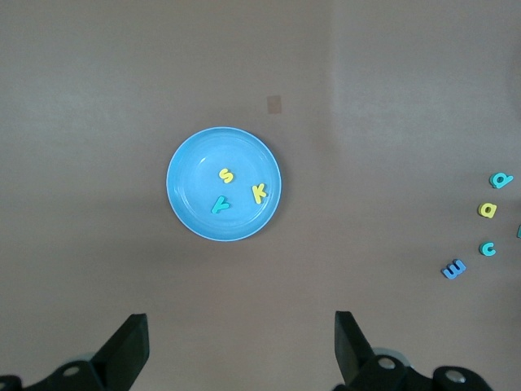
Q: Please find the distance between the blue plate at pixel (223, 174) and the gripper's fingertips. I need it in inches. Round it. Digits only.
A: 16
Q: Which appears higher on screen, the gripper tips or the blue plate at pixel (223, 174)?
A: the blue plate at pixel (223, 174)
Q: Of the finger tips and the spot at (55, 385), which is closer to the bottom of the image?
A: the spot at (55, 385)
